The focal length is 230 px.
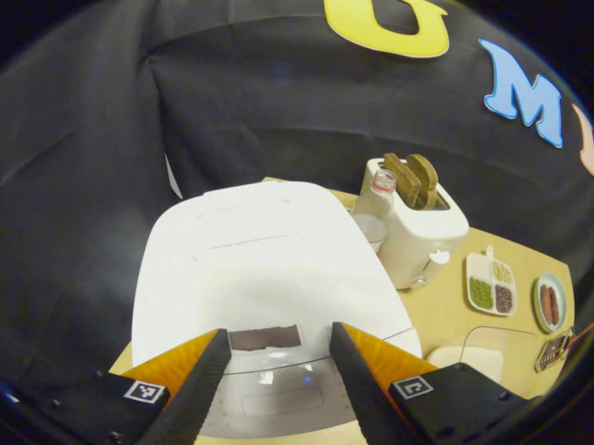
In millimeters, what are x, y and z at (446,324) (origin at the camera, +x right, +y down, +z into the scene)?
(299, 217, 336)

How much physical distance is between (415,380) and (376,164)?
42.1cm

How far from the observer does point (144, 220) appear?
528 mm

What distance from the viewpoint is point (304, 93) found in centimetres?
41.8

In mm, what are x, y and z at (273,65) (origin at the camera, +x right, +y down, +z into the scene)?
(-37, -383, 379)

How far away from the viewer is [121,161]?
1.344 ft

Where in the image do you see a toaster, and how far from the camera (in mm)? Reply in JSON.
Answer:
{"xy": [416, 234], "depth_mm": 278}

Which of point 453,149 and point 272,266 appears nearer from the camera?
point 272,266

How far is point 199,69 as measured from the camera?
1.171 ft

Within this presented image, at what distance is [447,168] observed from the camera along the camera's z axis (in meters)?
0.44

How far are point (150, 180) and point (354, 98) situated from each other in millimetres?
543

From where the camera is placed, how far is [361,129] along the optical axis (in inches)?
17.53

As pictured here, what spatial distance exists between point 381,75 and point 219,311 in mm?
510

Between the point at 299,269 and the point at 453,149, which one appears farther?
the point at 453,149

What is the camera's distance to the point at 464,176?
0.43 metres

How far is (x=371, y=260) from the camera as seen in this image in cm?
20.6

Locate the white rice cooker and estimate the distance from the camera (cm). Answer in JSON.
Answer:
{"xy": [258, 259], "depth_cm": 21.3}

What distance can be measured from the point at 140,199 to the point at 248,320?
52.3cm

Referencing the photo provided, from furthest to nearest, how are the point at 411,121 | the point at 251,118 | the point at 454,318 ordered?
the point at 251,118
the point at 411,121
the point at 454,318
